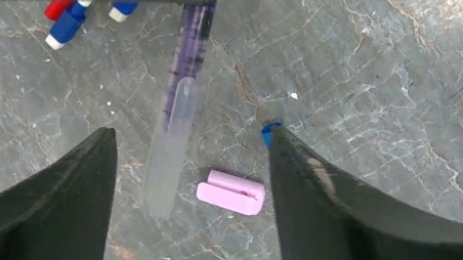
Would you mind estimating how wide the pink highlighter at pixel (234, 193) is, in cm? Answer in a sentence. The estimated width of the pink highlighter at pixel (234, 193) is 2.3cm.
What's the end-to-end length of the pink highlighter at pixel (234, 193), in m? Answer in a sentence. In real life, the pink highlighter at pixel (234, 193) is about 0.043m long.
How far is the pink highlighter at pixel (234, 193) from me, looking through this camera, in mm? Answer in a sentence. The camera is separated from the pink highlighter at pixel (234, 193) by 299mm.
